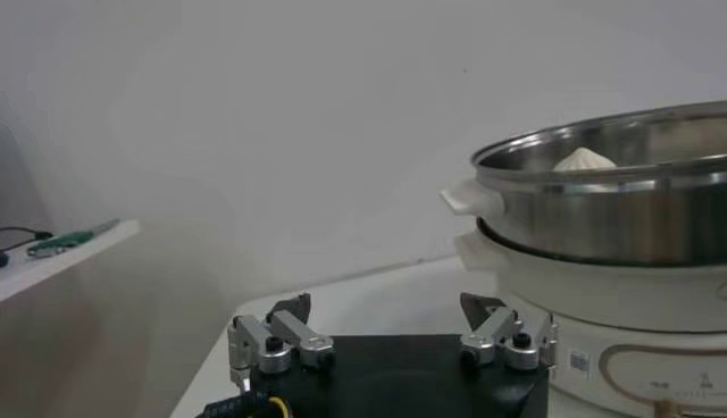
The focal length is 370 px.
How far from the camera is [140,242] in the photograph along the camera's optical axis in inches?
27.22

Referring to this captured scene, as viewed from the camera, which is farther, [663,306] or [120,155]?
[120,155]

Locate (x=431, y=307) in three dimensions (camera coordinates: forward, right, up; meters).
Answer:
(0.561, 0.096, -0.142)

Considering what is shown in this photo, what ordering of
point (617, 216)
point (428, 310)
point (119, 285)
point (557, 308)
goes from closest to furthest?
point (617, 216) < point (557, 308) < point (428, 310) < point (119, 285)

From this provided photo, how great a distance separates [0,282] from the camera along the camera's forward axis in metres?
0.379

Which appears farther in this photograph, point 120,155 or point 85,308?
point 85,308

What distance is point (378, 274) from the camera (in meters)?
0.710

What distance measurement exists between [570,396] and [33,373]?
966mm

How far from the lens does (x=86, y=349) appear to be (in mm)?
743

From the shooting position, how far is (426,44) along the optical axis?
618mm

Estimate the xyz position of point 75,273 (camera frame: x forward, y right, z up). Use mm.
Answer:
(699, -553, -115)

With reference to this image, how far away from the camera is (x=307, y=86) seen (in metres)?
0.631

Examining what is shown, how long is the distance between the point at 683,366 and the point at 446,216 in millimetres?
448

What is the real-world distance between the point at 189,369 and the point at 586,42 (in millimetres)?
967

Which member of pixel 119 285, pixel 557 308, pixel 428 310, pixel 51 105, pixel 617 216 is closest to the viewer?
pixel 617 216

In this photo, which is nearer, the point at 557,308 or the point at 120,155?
the point at 557,308

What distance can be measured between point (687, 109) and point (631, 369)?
31.6 centimetres

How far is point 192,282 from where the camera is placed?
716 mm

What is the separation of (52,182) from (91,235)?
0.248 meters

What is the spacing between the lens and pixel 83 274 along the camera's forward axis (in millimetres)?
702

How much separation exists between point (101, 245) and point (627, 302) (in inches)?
23.45

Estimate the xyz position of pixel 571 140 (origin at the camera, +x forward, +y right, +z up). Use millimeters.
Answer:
(475, 262, 92)

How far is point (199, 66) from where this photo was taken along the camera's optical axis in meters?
0.618
